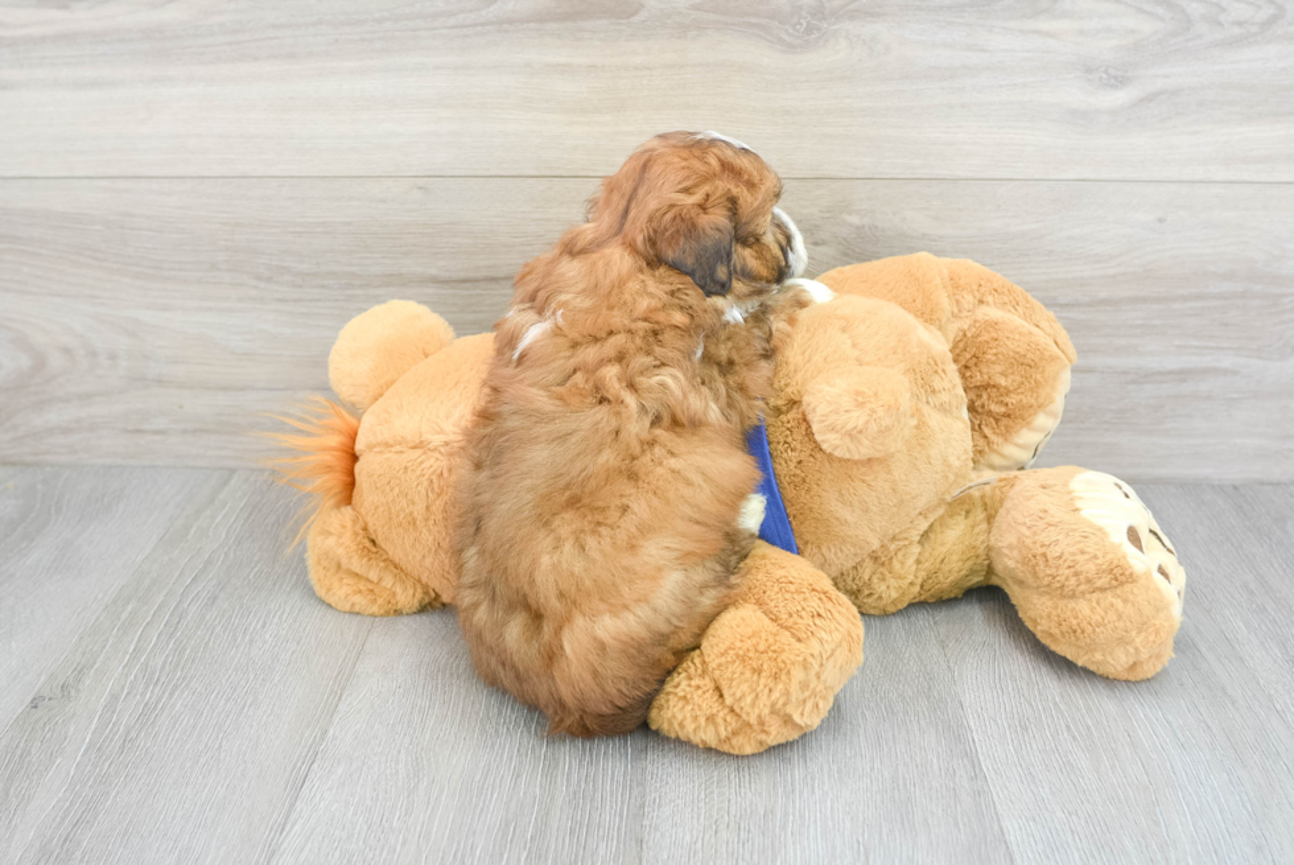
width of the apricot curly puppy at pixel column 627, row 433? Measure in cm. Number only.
13.0
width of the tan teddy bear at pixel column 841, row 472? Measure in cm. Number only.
24.0
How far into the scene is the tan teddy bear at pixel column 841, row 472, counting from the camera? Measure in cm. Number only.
63.8
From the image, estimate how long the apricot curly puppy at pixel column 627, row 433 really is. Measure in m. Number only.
0.283
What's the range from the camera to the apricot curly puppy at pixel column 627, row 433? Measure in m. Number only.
0.584
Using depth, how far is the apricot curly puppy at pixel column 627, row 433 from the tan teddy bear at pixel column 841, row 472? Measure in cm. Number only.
12.0
